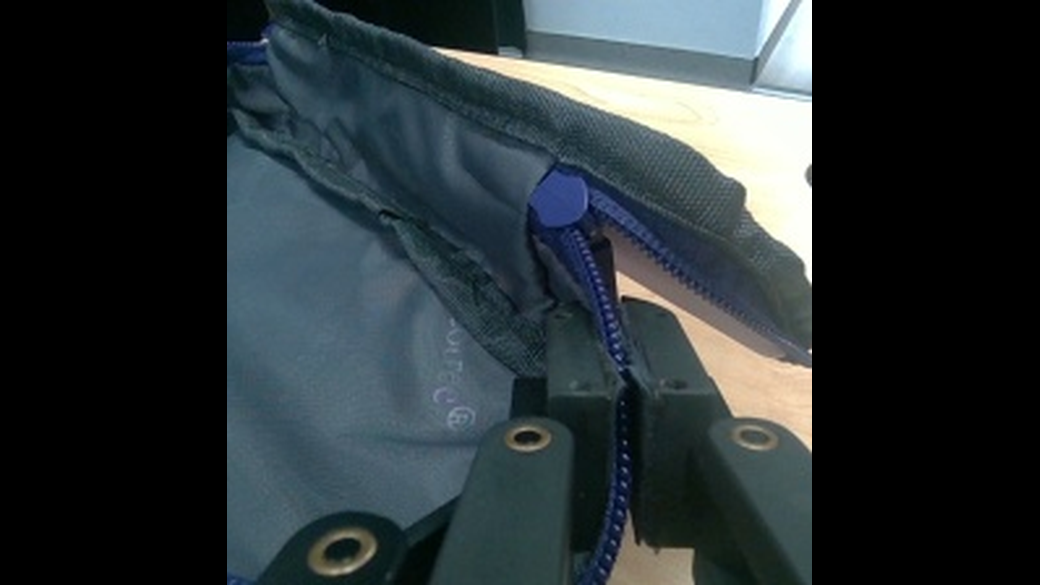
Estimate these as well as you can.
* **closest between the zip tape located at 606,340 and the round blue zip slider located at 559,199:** the zip tape
